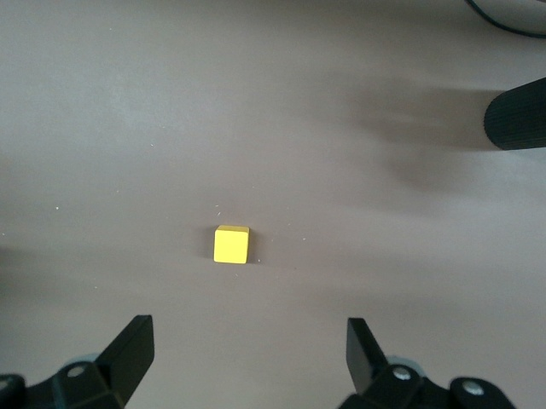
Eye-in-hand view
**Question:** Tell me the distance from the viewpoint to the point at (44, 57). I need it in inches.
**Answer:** 20.3

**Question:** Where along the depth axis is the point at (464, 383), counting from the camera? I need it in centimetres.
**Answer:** 9.8

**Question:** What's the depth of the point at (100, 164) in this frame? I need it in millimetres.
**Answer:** 532

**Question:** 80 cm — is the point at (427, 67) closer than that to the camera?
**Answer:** Yep.

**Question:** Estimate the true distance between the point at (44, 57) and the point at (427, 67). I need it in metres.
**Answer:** 0.605

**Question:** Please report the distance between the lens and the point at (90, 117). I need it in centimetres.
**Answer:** 52.4

